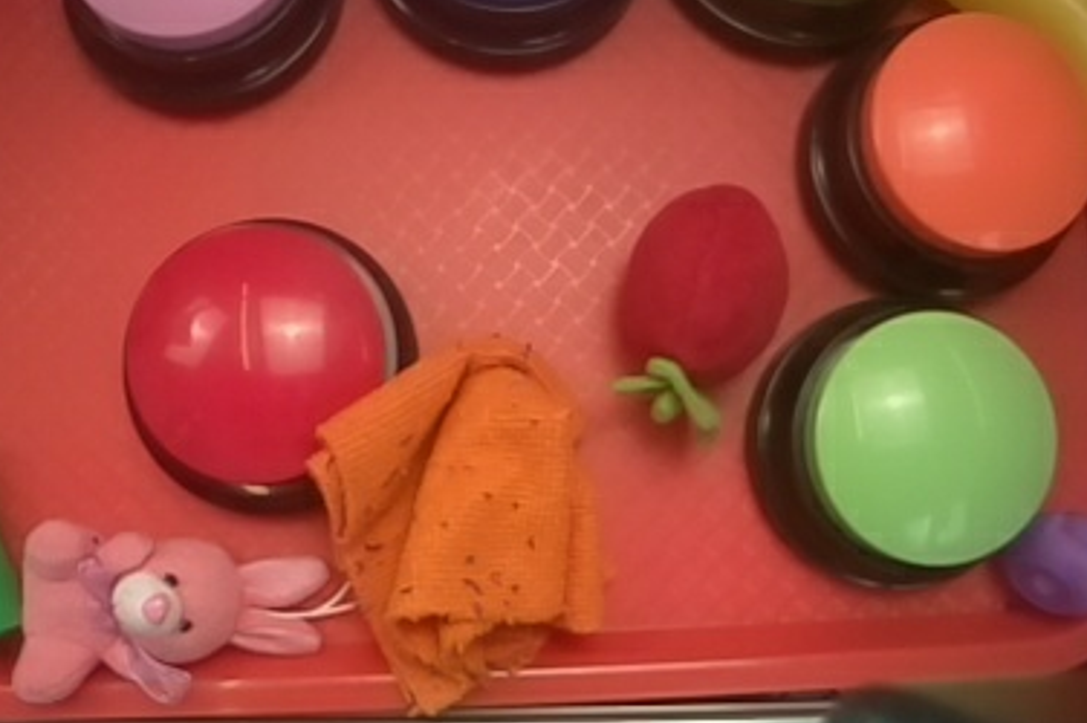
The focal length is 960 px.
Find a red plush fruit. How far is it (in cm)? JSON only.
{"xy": [703, 284], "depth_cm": 24.7}
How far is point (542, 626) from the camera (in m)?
0.27
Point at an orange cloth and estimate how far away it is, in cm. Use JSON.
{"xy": [466, 516], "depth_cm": 24.4}
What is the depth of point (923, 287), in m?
0.28
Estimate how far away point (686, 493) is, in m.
0.29
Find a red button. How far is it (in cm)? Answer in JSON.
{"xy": [258, 351], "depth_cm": 25.2}
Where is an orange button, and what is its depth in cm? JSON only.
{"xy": [987, 137], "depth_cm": 25.6}
